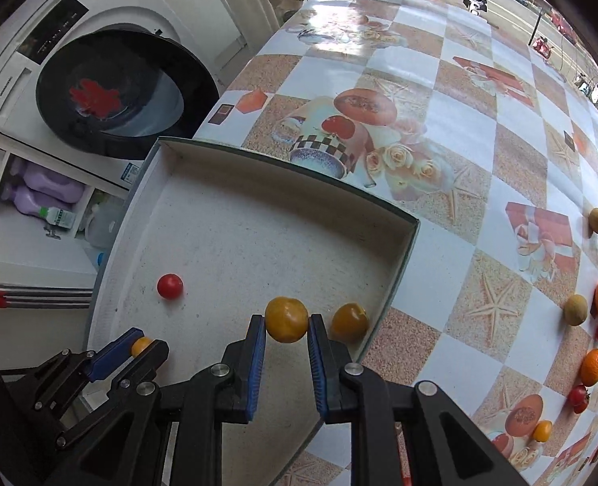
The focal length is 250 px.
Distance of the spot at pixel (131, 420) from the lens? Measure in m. The camera is 0.044 m from the spot at pixel (131, 420).
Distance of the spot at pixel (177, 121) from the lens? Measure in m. The camera is 0.500 m from the spot at pixel (177, 121).
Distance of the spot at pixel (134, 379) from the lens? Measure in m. The camera is 0.109 m from the spot at pixel (134, 379).
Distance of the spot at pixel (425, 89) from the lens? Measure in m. The camera is 0.169 m from the spot at pixel (425, 89).
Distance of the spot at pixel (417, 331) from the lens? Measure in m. The camera is 0.140 m from the spot at pixel (417, 331).
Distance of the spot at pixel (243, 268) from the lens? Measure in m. The camera is 0.167 m from the spot at pixel (243, 268).
